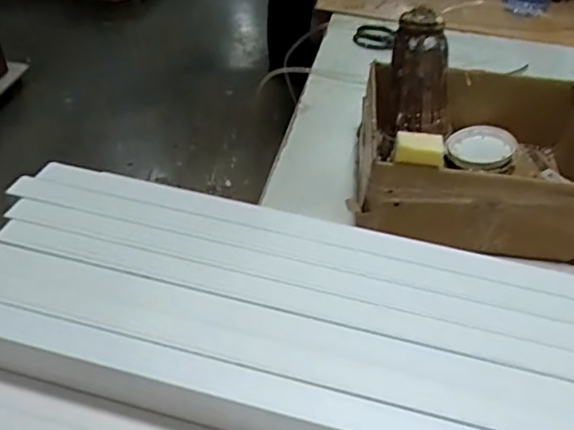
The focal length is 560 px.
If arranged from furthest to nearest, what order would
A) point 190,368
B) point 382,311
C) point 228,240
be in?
point 228,240 → point 382,311 → point 190,368

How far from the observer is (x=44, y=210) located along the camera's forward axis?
0.492 meters

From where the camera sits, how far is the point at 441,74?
2.208ft

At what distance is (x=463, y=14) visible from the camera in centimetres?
120.1

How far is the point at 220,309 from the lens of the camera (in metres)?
0.420

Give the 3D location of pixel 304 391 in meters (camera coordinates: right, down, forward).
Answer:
(0.011, 0.117, 0.373)

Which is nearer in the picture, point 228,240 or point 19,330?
point 19,330

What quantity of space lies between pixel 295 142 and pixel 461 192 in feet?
0.992

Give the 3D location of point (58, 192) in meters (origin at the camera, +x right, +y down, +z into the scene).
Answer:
(-0.204, -0.020, 0.511)

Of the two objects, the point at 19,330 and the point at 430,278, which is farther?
the point at 430,278

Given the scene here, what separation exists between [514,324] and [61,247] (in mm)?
360

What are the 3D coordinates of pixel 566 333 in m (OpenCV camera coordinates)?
(0.207, 0.088, 0.412)

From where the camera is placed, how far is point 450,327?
16.28 inches

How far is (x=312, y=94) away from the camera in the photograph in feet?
3.204

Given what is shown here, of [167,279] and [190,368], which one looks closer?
[190,368]

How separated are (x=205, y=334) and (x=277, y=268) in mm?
80

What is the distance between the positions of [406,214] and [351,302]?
10.92 inches

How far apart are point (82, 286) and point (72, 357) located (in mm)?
64

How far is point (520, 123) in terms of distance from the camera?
33.13 inches

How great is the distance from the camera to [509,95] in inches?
31.97

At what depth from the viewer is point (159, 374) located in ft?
1.239

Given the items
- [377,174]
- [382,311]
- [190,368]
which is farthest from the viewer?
[377,174]

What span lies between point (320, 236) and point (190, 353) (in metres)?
0.150
